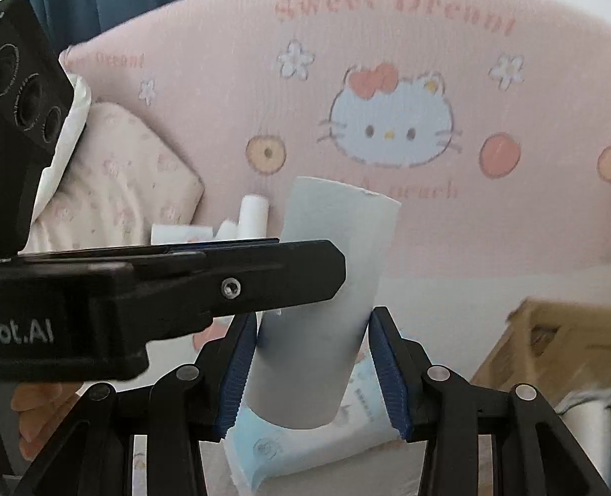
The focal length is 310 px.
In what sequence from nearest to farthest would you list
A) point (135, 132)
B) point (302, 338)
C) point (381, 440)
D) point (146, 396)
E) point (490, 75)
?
point (146, 396) → point (302, 338) → point (381, 440) → point (490, 75) → point (135, 132)

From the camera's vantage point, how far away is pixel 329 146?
45.3cm

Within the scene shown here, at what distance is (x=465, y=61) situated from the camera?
32.1cm

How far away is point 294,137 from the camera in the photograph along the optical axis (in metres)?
0.459

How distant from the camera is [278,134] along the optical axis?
464 millimetres

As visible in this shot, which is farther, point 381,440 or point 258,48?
point 258,48

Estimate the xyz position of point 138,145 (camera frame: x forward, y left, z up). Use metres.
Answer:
(0.438, 0.276, 0.166)

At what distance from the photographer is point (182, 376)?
74 millimetres

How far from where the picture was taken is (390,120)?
40.6cm

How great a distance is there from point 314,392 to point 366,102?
40.5 centimetres

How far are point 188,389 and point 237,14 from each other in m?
0.519

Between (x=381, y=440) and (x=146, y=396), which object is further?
(x=381, y=440)

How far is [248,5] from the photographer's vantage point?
1.231ft

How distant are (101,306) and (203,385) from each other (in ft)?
0.118

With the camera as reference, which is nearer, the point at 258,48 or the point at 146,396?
the point at 146,396

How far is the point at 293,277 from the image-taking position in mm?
84

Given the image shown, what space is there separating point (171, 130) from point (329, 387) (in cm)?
50.9

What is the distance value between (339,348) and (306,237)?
41 mm

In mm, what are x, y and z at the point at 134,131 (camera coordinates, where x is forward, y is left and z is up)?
(432, 284, 190)

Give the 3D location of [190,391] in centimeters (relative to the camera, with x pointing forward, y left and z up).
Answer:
(7.0, 2.9, -3.7)

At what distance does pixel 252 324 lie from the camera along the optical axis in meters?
0.111

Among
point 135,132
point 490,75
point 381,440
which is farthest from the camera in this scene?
point 135,132

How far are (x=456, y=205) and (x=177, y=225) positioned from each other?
1.357 feet
